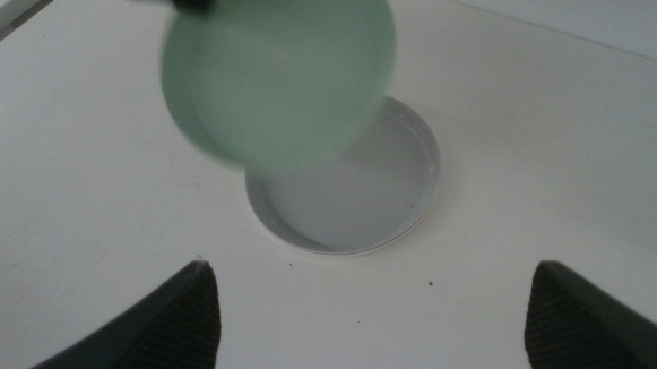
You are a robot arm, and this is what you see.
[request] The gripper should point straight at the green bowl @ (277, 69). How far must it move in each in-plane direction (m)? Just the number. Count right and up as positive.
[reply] [-0.063, 0.000]
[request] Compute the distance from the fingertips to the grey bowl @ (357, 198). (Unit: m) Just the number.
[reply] 0.358
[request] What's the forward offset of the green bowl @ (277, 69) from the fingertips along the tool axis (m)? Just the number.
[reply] 0.309
